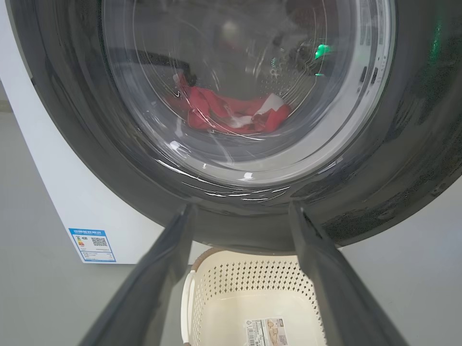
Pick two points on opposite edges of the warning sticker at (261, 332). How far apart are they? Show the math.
Actual size: about 7.1 cm
Endpoints: (246, 334), (284, 331)
Apparent size = sqrt((284 - 246)^2 + (334 - 331)^2) = 38 px
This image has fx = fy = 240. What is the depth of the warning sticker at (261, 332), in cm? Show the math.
Depth = focal length * actual size / apparent size = 240 * 7.1 / 38 = 44.8 cm
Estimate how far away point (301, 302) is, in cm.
48.0
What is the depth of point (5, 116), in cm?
85.9
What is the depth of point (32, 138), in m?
0.299
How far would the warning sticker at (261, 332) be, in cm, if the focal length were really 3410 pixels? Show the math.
Depth = focal length * actual size / apparent size = 3410 * 7.1 / 38 = 637.1 cm
